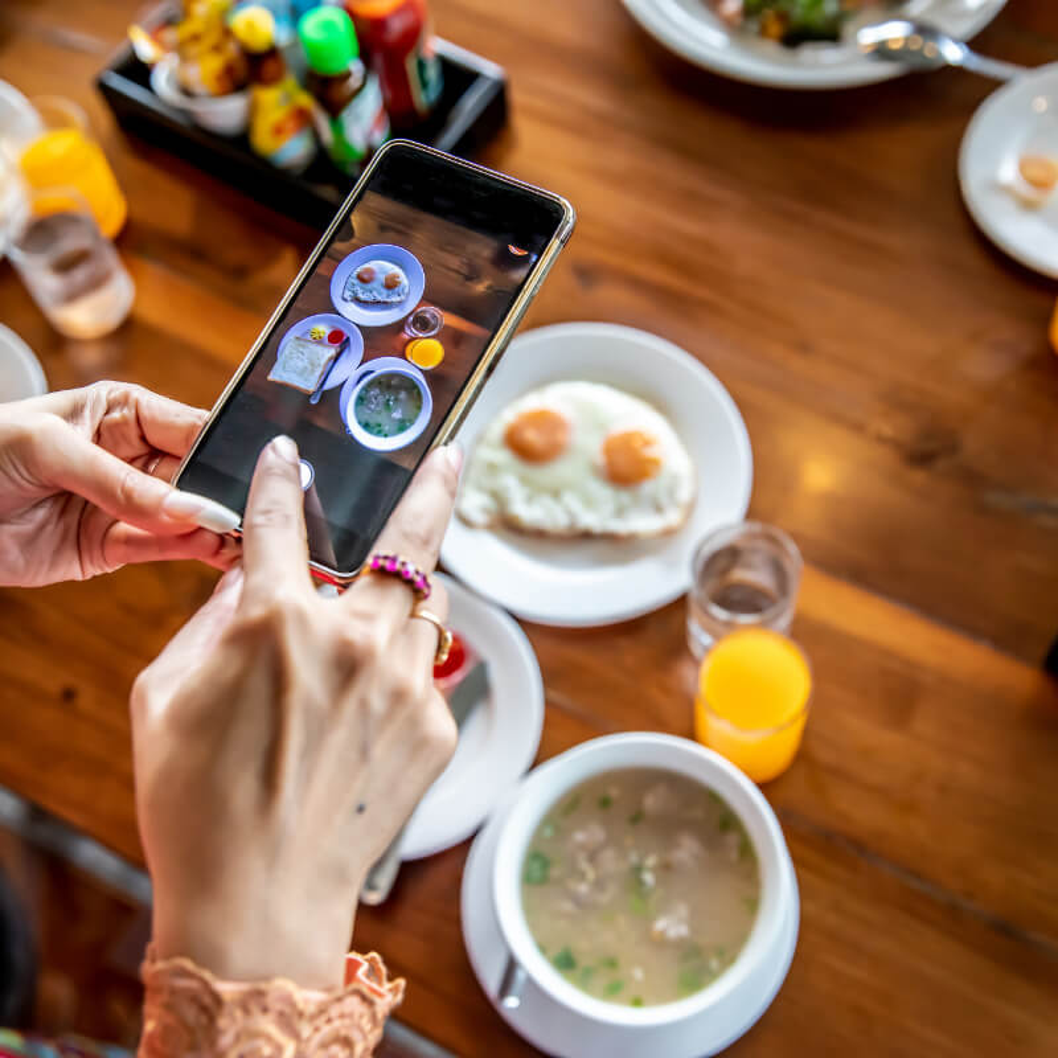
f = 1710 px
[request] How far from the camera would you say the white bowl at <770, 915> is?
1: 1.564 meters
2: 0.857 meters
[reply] 2
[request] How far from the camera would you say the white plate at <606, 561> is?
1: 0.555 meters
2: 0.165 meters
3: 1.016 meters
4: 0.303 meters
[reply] 3
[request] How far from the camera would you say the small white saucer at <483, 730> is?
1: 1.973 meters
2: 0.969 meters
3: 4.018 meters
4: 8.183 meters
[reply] 2
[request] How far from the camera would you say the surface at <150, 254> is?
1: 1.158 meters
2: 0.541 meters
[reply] 1
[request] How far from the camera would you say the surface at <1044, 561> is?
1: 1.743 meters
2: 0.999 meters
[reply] 2
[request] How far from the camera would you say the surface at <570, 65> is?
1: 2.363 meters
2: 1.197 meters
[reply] 2
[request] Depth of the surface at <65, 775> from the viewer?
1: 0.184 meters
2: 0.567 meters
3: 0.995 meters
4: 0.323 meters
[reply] 3
